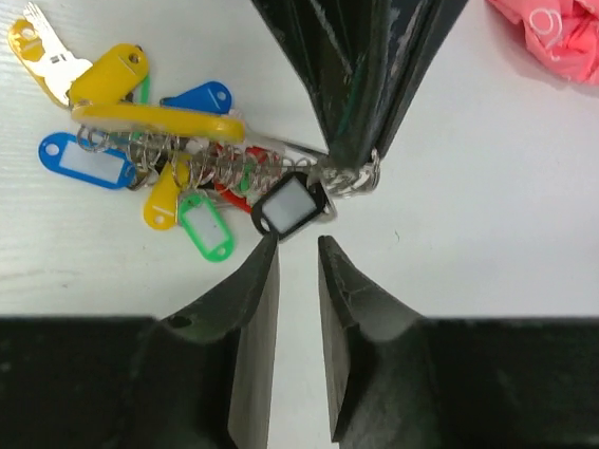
(1) Is the yellow tag at x=122, y=68 positioned less than 7 cm from the arm's fingertips? True or false?
Solution: False
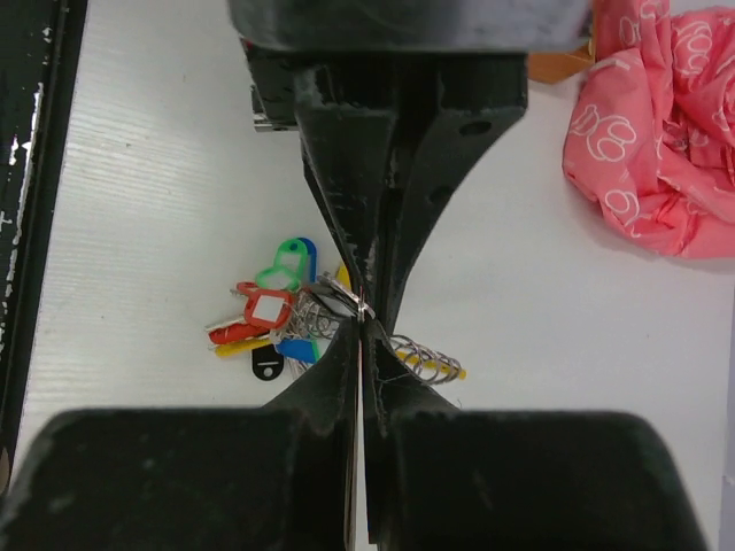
(2) Is the black key tag positioned less than 9 cm from the arm's fingertips? True or false?
Solution: False
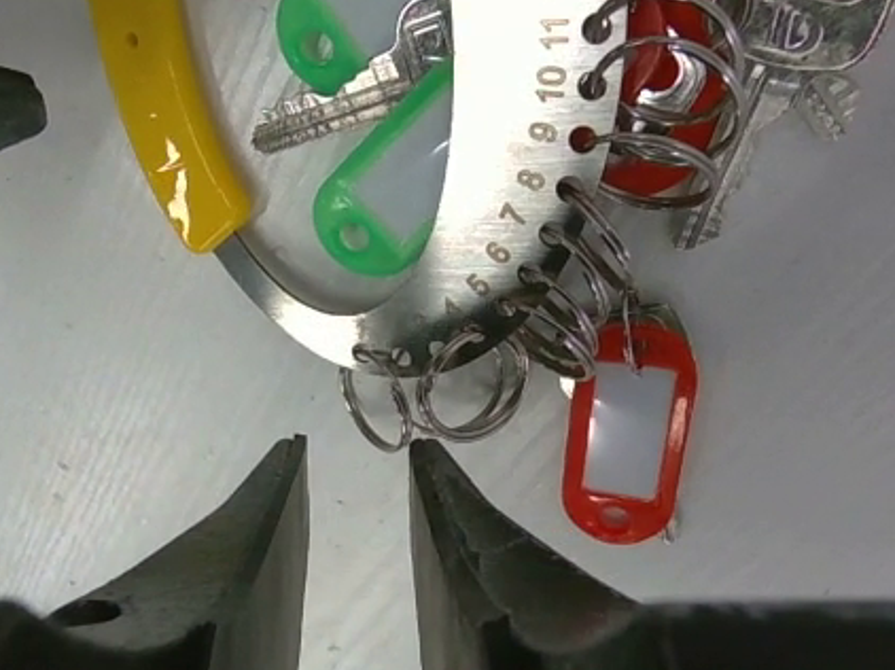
(3) Is the small silver key at x=300, y=119 positioned less than 9 cm from the arm's fingertips? True or false?
Solution: True
